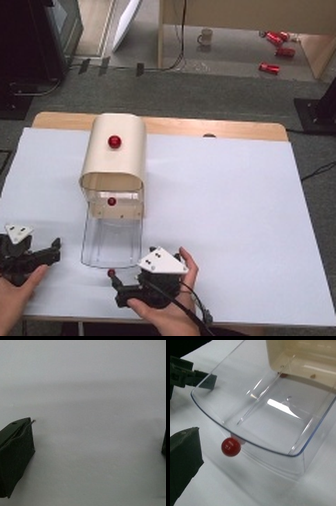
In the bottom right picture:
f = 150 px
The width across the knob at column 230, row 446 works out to 1.6 centimetres.
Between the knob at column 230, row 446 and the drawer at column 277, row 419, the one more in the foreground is the knob.
